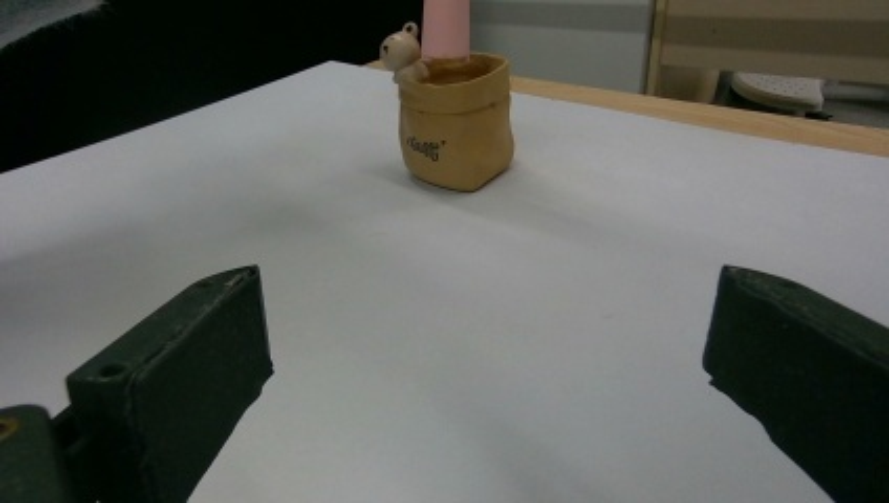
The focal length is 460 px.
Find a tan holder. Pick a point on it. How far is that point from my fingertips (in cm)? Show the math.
Where the fingertips would meet: at (479, 286), depth ≈ 11.2 cm
Tan holder: at (456, 130), depth ≈ 29.5 cm
Forward = object depth - fingertip depth = 29.5 - 11.2 = 18.3 cm
Right of the fingertips ≈ 0.0 cm
Down from the fingertips ≈ -8.7 cm
Total distance = √(forward² + right² + down²) = √(18.3² + 0.0² + (-8.7)²) = 20.3 cm
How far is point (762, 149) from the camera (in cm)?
31.8
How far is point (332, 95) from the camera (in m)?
0.56
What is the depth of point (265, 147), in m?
0.45
